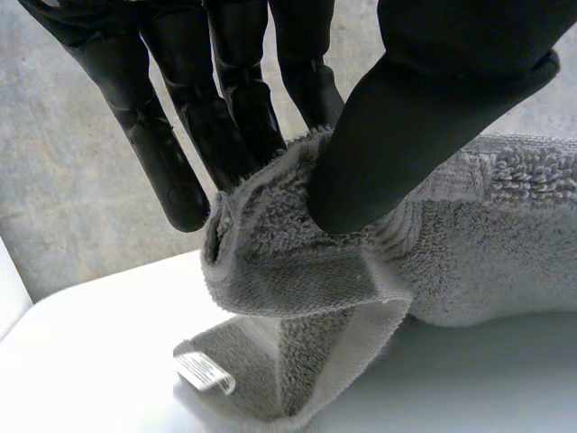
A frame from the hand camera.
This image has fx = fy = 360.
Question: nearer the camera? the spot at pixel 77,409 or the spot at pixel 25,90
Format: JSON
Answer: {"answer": "spot at pixel 77,409"}

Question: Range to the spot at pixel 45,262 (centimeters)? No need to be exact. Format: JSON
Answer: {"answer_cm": 57}

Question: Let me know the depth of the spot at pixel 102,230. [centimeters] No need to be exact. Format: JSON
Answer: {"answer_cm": 58}

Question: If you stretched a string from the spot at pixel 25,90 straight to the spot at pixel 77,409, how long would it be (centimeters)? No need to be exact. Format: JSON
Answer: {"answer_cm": 45}

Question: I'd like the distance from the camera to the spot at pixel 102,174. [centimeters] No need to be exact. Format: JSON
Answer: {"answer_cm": 56}

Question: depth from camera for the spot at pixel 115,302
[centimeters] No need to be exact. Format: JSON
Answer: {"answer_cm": 51}

